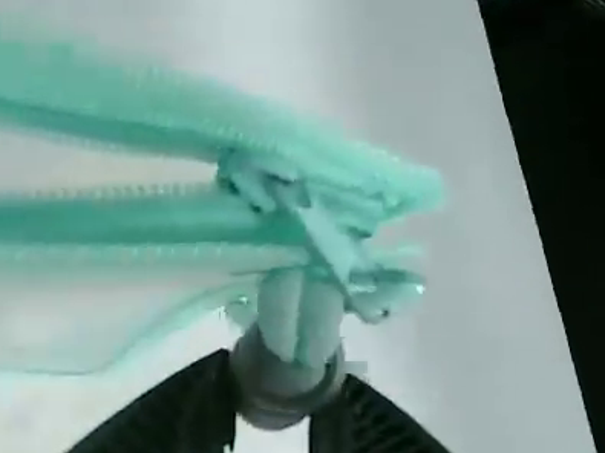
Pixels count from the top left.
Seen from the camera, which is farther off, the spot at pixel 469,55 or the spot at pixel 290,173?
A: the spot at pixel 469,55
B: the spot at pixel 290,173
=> A
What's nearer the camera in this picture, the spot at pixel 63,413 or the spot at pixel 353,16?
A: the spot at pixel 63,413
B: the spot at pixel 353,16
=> A
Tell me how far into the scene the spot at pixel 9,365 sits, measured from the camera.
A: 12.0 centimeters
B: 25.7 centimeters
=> B
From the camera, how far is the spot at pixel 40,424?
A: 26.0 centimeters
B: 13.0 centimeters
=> A
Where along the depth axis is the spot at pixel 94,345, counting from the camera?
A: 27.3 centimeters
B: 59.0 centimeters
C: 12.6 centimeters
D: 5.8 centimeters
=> A
